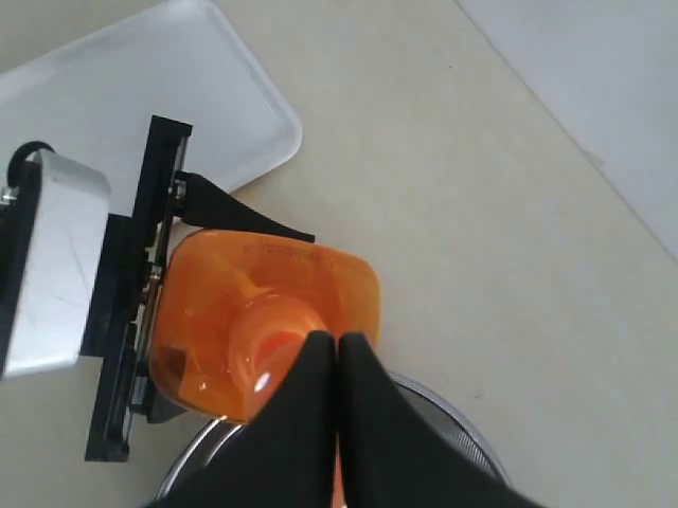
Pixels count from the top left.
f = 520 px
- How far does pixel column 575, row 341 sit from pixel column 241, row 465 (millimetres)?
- 354 millimeters
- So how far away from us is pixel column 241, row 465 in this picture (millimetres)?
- 68 millimeters
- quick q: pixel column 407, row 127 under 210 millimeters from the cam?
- no
